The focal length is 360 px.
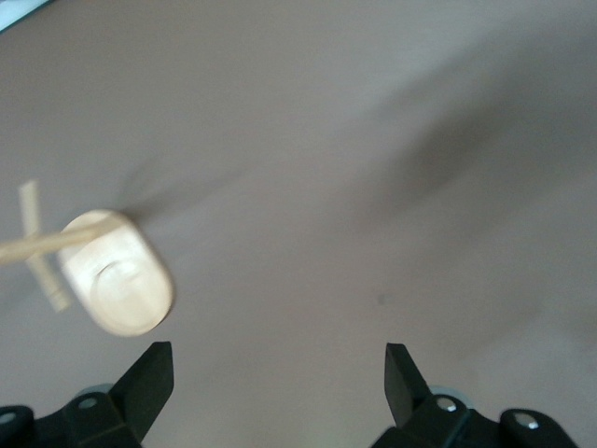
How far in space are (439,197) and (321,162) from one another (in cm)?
20.7

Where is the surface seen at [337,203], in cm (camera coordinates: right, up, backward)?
(5.9, 4.2, -60.2)

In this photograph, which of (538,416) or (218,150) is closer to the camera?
(538,416)

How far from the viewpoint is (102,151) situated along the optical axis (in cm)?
58.3

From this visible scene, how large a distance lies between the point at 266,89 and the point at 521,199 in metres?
0.466

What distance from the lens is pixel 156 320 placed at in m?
0.602

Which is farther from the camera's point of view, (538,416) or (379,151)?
(379,151)

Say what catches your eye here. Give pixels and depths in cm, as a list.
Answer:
- rack [117, 285]: 59.4 cm

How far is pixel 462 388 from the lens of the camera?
2.106 feet

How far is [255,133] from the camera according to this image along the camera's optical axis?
0.587 metres

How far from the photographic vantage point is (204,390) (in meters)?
0.629

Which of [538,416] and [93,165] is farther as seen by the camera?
[93,165]

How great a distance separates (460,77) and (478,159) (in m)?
0.137

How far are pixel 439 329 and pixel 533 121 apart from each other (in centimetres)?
38.3

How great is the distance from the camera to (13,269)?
597 mm

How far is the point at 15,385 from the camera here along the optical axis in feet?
2.023

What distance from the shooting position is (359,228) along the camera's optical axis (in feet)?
1.992

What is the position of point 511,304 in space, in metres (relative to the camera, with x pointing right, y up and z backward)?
(0.367, -0.134, -0.627)
